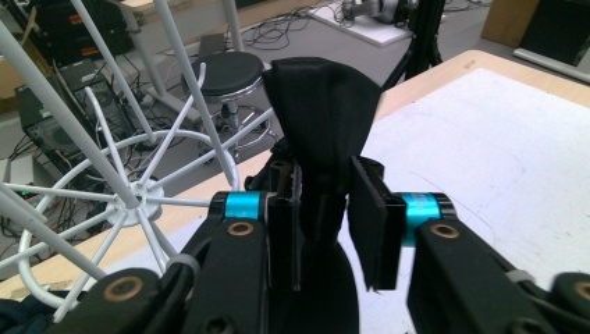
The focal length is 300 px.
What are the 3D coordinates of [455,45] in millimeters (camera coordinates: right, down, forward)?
(1108, -840, 2071)

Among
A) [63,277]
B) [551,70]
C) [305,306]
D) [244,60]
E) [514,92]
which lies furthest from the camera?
[551,70]

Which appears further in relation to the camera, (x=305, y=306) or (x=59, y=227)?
(x=59, y=227)

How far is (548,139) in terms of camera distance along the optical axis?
1.446ft

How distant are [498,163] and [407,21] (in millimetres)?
2158

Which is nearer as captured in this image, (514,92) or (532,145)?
(532,145)

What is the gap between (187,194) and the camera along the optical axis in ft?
1.460

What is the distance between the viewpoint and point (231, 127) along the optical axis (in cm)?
134.8

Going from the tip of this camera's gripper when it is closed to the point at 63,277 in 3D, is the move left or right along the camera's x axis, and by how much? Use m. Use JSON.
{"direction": "left", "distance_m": 0.291}

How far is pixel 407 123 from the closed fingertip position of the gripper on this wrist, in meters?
0.423

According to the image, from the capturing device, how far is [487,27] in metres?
2.035

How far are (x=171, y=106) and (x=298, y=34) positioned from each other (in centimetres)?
122.8

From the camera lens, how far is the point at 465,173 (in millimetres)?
408

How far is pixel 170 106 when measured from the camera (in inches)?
65.57

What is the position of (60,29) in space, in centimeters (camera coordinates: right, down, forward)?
(-159.7, -93.2, 203.8)

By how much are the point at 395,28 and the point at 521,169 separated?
2119 millimetres

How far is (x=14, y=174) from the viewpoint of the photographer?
122.4 centimetres

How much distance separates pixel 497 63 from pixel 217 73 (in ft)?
2.878

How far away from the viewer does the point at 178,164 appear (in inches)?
55.89

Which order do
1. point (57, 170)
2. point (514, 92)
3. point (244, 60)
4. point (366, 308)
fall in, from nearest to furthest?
1. point (366, 308)
2. point (514, 92)
3. point (244, 60)
4. point (57, 170)

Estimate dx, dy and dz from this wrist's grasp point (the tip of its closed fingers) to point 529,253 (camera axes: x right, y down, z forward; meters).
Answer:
(0.242, 0.086, 0.209)

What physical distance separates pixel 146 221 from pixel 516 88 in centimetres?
63.5

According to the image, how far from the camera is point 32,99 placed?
4.035 ft

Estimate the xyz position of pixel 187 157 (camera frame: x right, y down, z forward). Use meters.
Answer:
(-0.520, -0.043, 1.451)

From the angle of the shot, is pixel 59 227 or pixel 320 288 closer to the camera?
pixel 320 288

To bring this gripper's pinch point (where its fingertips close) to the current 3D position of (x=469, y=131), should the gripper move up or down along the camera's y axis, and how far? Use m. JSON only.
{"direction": "up", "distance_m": 0.062}

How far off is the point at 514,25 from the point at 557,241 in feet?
6.975
